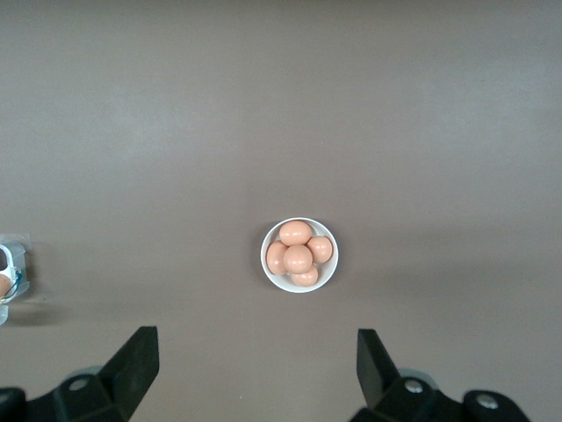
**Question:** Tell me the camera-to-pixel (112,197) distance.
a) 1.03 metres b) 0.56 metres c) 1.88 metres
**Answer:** b)

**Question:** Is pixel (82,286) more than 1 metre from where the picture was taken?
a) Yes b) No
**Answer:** b)

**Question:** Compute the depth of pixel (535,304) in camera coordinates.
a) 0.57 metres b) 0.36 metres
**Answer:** a)

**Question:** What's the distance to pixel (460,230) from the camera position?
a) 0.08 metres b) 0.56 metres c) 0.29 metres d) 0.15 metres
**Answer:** b)

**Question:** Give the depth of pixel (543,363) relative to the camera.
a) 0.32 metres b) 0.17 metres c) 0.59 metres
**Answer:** c)

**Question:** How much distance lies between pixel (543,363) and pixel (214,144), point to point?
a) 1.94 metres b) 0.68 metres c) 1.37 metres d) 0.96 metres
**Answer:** b)

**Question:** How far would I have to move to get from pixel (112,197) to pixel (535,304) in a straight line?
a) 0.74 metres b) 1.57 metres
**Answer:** a)

